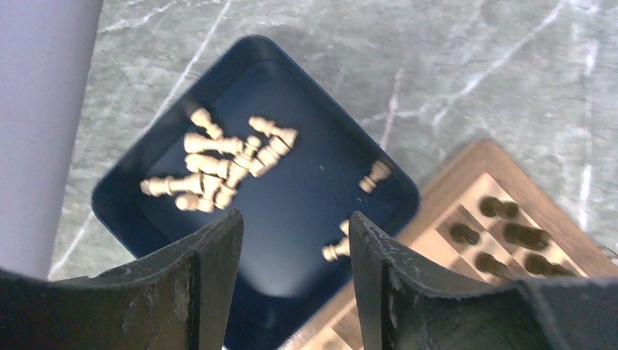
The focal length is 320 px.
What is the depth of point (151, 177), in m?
0.284
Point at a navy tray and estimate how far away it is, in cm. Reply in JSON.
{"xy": [294, 203], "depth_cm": 28.1}
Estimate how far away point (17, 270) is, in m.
0.274
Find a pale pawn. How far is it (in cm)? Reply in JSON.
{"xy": [262, 125], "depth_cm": 27.1}
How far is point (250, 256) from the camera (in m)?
0.283
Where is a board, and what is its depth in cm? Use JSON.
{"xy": [482, 174], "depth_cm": 25.4}
